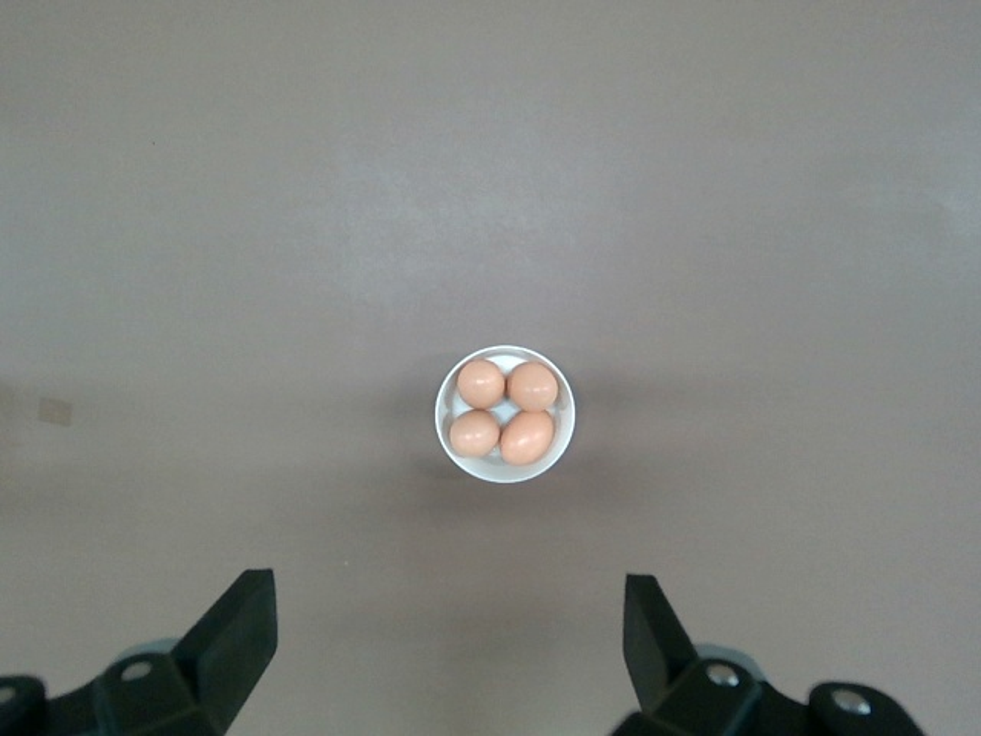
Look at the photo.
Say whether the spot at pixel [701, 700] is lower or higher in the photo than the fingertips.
lower

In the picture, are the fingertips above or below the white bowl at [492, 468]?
below

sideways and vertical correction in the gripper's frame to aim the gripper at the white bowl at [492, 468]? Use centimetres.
right 1.3; down 6.8

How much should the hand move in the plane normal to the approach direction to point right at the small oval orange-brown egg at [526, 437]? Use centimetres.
right 4.2; down 3.8

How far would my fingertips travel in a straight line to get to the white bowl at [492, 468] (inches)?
14.2

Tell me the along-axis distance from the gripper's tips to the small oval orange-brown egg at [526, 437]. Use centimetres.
34.4

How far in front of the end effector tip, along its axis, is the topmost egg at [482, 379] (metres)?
0.338

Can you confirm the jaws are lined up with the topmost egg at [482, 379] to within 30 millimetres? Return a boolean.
true

